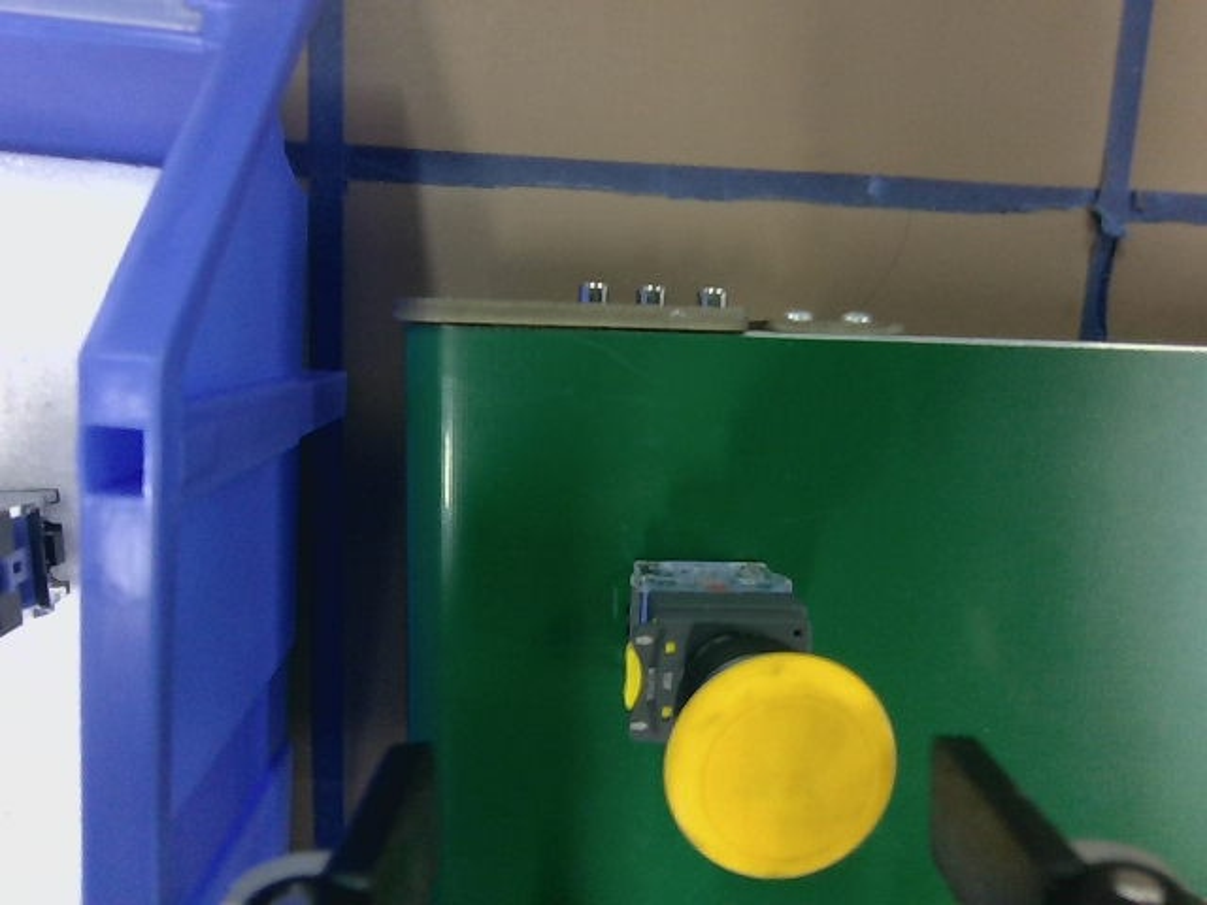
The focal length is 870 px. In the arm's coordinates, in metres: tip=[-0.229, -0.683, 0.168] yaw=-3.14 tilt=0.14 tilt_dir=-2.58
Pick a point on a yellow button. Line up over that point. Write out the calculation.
Yellow button: pixel (781, 749)
Where the gripper would land: (676, 769)
Gap right in the image ~ 0.018 m
Gap up in the image ~ 0.005 m
Image right, in the arm's axes = (cos(yaw), sin(yaw)) = (cos(-3.14), sin(-3.14)) = (-1.000, -0.002)
Image up, in the arm's axes = (-sin(yaw), cos(yaw)) = (0.002, -1.000)
Move = gap right * image right + gap up * image up = 0.018 * (-1.000, -0.002) + 0.005 * (0.002, -1.000) = (-0.018, -0.005) m
New position = tip + move = (-0.229, -0.683) + (-0.018, -0.005) = (-0.247, -0.688) m
Length of the move = sqrt((-0.018)**2 + (-0.005)**2) = 0.019 m
Lined up before the move (within 0.02 m)? 0.019 < 0.02, so yes
